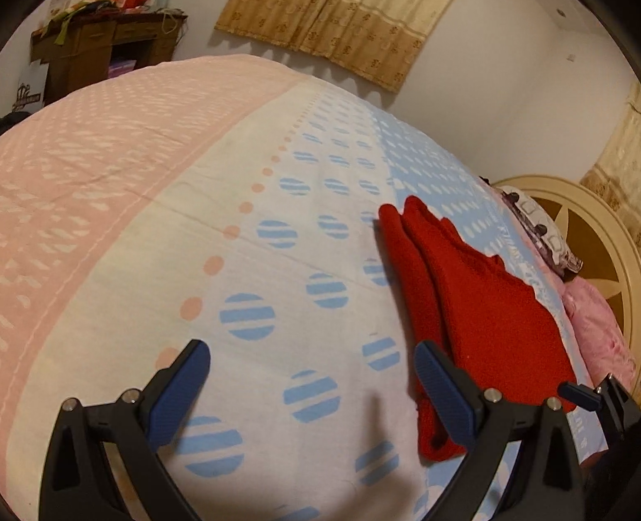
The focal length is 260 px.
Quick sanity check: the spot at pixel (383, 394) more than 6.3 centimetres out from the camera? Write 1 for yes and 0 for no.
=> 1
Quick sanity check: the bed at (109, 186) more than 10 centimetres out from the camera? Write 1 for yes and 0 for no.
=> 1
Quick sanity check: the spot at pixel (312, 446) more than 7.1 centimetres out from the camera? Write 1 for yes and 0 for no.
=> 1
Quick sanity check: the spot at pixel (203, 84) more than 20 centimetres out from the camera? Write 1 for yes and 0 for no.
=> 1
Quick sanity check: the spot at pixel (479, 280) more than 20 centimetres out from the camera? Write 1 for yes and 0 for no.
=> 1
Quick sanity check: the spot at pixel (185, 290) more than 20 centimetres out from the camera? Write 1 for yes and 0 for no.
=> 0
